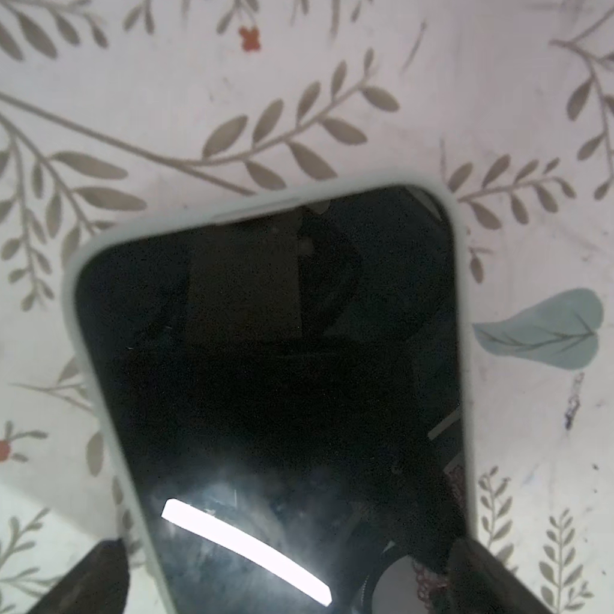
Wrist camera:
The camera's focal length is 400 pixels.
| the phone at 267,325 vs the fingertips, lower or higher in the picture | Higher. |
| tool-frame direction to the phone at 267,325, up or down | Up. |
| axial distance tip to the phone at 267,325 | 0.7 in. |
